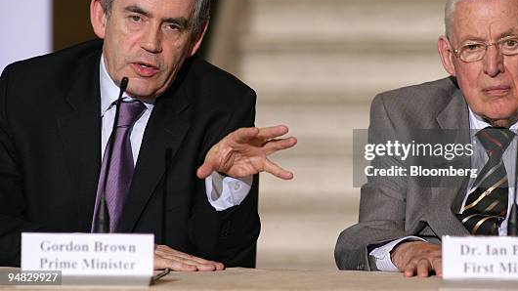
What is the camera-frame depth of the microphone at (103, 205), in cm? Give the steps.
Opposite edges: (121, 79), (101, 233)
Physical size across the view ≈ 23.7 cm
Size in pixels = √((121 − 101)² + (233 − 79)²) = 155 px
Focal length ≈ 3650 px
Depth = focal length × physical size / size in pixels = 3650 × 23.7 / 155 = 558.1 cm
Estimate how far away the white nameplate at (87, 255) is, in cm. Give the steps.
Opposite edges: (20, 259), (154, 259)
Physical size across the view ≈ 20.1 cm
Size in pixels = 154 − 20 = 134 px
Depth = focal length × physical size / size in pixels = 3650 × 20.1 / 134 = 547.5 cm
